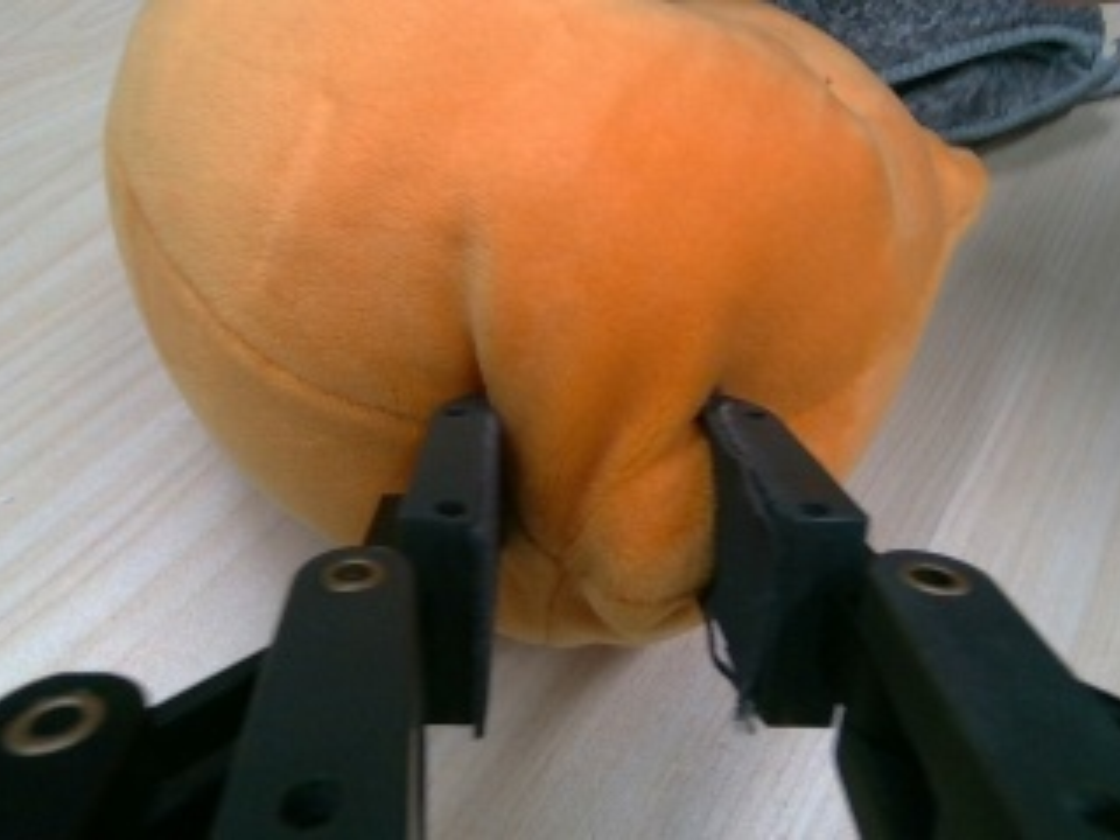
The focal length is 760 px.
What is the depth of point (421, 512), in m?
0.073
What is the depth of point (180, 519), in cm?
15.2
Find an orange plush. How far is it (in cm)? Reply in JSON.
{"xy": [544, 264], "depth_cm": 9.6}
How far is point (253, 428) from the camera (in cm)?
9.8
